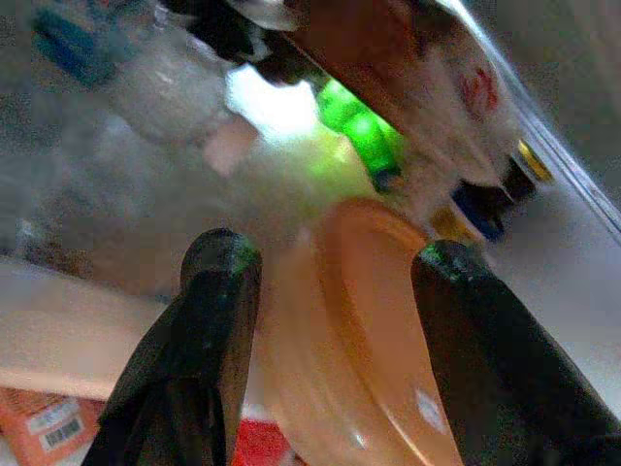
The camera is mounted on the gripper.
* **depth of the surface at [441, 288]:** 85 mm
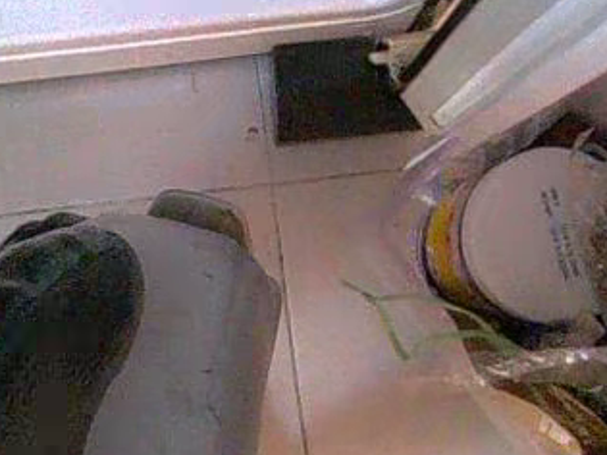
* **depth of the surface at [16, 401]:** 68 mm
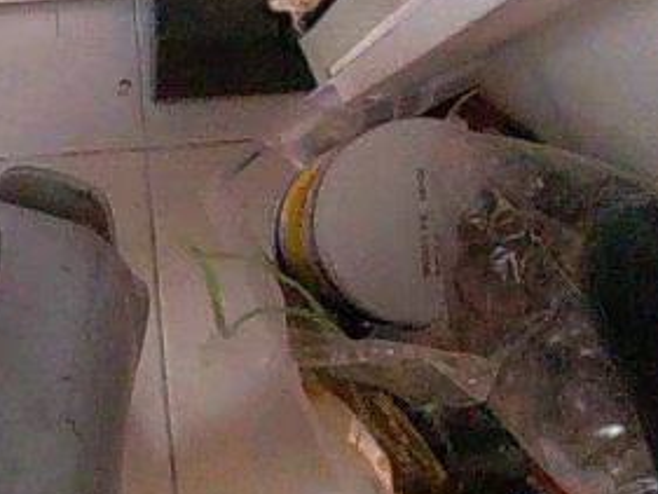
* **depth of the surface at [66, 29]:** 555 mm
